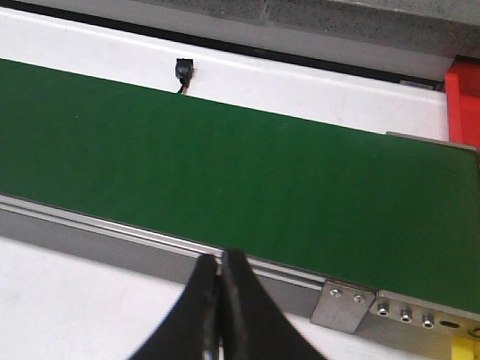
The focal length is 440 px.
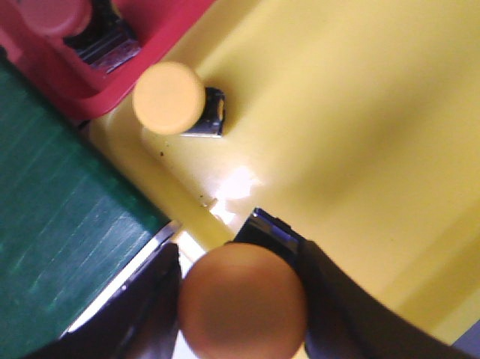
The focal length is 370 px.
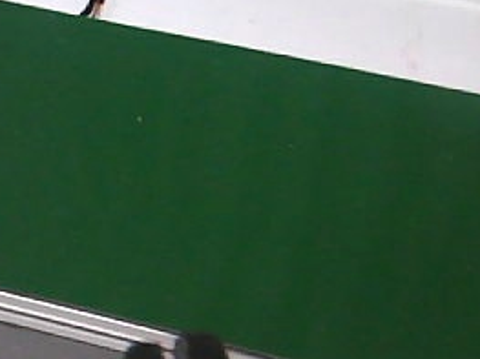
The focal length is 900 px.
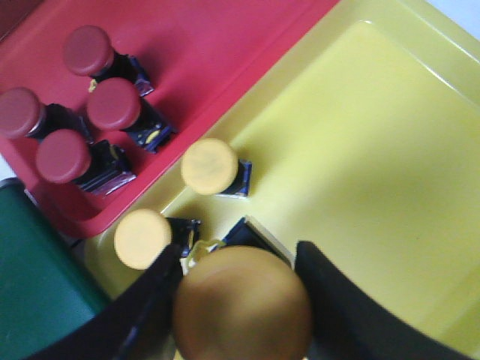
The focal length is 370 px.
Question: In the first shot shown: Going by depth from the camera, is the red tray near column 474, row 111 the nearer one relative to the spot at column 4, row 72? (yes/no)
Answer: No

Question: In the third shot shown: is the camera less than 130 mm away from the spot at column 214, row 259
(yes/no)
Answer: No

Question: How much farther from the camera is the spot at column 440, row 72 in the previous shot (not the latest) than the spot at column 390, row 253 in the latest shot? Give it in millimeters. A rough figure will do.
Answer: 217 mm

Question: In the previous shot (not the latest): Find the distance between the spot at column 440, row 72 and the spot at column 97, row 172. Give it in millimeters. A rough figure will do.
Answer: 231 mm

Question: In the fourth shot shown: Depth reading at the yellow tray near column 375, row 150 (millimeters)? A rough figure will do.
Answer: 301 mm

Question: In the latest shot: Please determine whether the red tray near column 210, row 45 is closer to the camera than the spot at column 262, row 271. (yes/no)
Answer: No

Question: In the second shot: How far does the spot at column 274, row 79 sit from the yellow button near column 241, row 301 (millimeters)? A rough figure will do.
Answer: 196 mm

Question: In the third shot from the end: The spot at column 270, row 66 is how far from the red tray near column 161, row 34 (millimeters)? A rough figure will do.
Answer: 77 mm

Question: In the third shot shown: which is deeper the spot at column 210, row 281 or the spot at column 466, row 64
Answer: The spot at column 466, row 64

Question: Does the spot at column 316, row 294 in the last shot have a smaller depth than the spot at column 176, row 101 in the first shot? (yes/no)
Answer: Yes

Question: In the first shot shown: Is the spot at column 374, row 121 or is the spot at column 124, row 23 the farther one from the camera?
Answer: The spot at column 124, row 23

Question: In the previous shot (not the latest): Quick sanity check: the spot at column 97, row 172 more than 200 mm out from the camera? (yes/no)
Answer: Yes

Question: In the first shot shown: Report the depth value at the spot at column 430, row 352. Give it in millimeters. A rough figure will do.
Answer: 342 mm

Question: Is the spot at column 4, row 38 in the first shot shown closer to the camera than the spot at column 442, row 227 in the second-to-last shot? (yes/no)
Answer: No

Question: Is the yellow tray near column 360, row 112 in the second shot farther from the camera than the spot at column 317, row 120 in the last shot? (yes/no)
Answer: No

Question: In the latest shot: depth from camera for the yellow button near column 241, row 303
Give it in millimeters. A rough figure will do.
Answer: 91 mm

